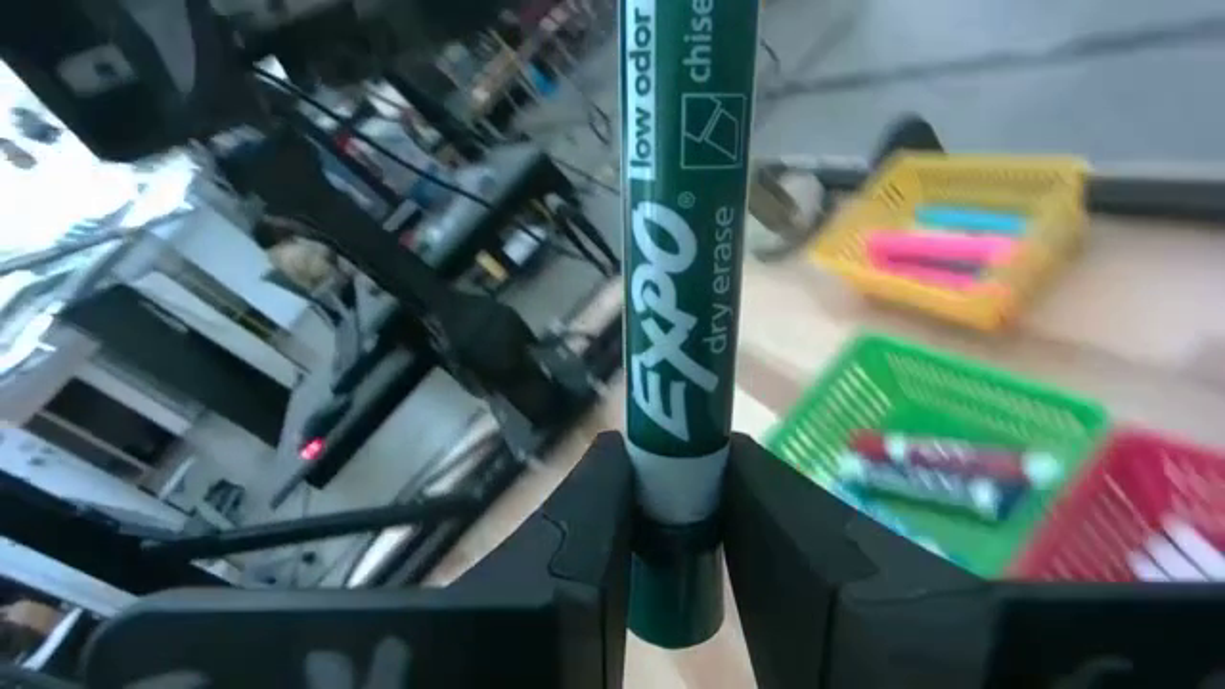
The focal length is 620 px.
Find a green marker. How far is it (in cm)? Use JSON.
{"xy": [686, 37], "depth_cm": 6.9}
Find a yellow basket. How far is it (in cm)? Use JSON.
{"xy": [1030, 188], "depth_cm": 39.3}
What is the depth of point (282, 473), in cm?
105.0
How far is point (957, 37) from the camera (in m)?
2.341
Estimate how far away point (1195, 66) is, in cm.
152.3
